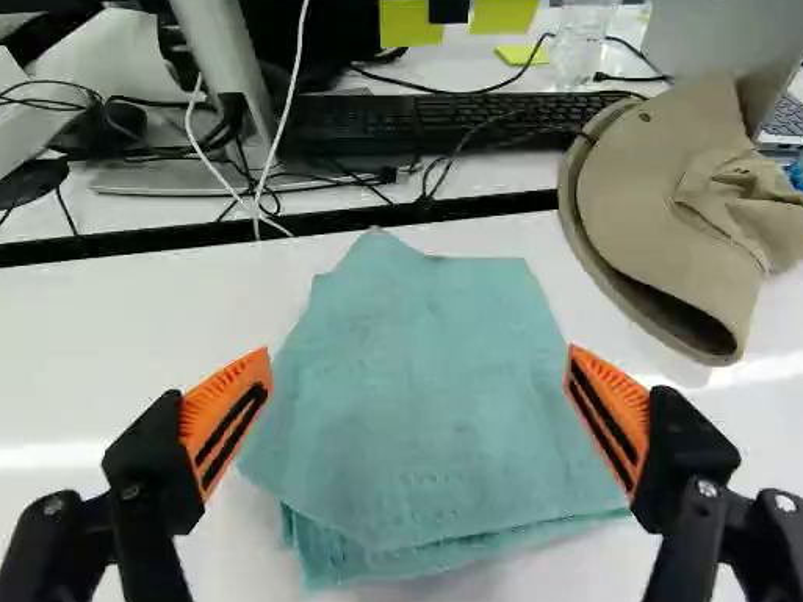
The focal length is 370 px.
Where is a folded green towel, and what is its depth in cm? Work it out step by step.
Position in the image: (421, 416)
Edge pixels: (250, 480), (566, 343)
Apparent size = sqrt((566 - 250)^2 + (480 - 343)^2) = 344 px
Physical size ≈ 20.7 cm
Distance = focal length * physical size / apparent size = 370 * 20.7 / 344 = 22.3 cm
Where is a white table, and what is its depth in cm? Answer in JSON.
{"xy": [39, 338], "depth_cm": 27.2}
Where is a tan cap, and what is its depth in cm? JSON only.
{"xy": [697, 205], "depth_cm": 31.6}
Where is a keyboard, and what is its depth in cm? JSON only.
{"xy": [431, 122], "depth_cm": 40.9}
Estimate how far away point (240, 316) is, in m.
0.286
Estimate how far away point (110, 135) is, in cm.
39.4
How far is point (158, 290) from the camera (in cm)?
30.3
